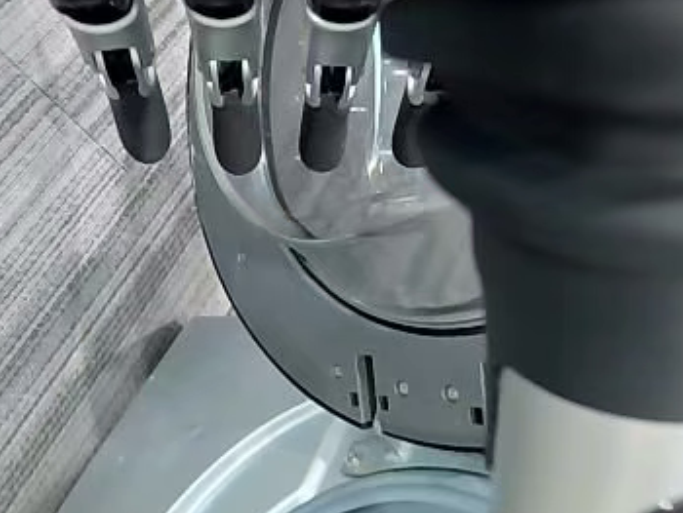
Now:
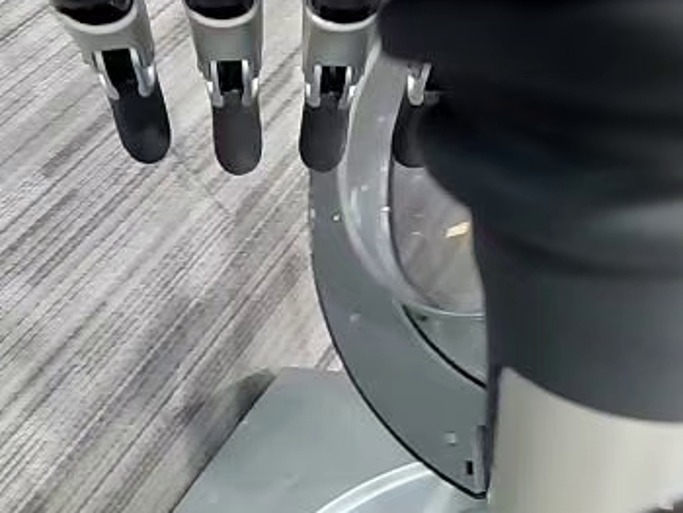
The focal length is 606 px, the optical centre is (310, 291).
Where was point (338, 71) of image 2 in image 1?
on the gripper
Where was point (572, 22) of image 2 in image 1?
on the gripper
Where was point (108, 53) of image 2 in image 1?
on the gripper
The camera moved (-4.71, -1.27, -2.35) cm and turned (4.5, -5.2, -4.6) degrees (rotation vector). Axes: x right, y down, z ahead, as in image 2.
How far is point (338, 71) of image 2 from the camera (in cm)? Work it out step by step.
Same point in image 1: it moves with the camera, so can't triangulate
Estimated depth ≈ 15.7 cm
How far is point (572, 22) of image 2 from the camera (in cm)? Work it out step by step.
Same point in image 1: it moves with the camera, so can't triangulate
Estimated depth ≈ 4.9 cm
